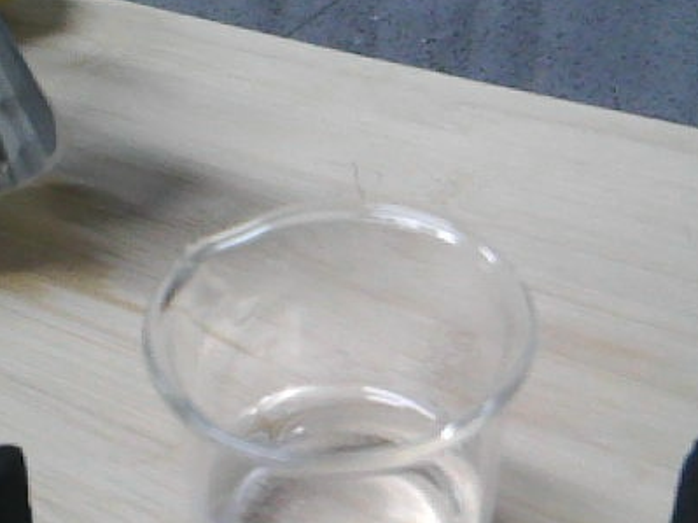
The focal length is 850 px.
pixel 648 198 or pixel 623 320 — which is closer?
pixel 623 320

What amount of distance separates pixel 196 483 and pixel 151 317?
4.9 centimetres

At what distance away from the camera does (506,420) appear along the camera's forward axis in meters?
0.17

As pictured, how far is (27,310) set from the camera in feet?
0.65

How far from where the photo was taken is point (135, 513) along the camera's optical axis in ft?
0.50

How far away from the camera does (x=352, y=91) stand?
287 millimetres

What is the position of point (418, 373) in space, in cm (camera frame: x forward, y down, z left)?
(18.0, 2.4, -1.5)

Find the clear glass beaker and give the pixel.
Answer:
(345, 448)

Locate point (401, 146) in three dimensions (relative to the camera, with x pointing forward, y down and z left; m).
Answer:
(0.258, -0.035, -0.016)

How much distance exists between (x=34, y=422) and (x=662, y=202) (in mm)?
166

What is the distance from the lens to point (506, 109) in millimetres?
276

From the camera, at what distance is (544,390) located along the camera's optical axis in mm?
175

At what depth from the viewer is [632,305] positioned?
0.647 feet

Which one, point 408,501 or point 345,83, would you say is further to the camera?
point 345,83

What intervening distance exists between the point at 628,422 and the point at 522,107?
0.446 feet

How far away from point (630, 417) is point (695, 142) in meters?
0.12

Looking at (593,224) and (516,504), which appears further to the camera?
(593,224)

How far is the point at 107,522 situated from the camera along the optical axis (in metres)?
0.15
